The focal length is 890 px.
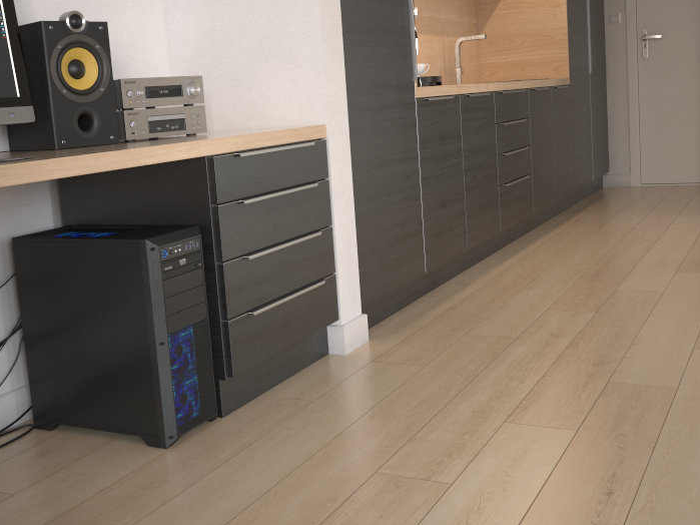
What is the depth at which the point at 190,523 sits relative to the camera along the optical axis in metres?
1.81

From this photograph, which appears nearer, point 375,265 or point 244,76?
point 244,76

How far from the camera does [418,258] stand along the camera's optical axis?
349 centimetres

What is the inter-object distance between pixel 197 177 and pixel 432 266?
1541mm

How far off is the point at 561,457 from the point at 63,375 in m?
1.26

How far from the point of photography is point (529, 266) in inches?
163

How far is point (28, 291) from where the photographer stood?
7.61 ft

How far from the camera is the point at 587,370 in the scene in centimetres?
261

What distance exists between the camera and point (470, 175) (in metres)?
4.02

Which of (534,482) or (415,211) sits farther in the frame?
(415,211)

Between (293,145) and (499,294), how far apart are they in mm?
1364

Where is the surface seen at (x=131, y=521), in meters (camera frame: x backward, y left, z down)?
(-1.84, 0.45, 0.53)

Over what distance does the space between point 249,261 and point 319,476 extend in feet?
2.19

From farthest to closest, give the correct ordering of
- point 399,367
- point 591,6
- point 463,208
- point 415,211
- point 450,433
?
point 591,6, point 463,208, point 415,211, point 399,367, point 450,433

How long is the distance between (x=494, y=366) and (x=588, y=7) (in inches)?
166

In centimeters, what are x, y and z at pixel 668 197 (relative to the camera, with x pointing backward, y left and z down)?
(-608, -215, -44)

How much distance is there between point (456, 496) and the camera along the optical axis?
73.4 inches

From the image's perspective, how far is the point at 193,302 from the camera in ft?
7.40

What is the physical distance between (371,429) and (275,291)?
0.52 metres

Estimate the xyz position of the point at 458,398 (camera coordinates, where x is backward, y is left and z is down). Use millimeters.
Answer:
(-2441, -292, 366)

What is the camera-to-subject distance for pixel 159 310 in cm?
215

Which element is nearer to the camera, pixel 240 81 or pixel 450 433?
pixel 450 433

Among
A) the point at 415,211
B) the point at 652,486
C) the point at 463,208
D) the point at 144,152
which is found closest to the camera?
the point at 652,486
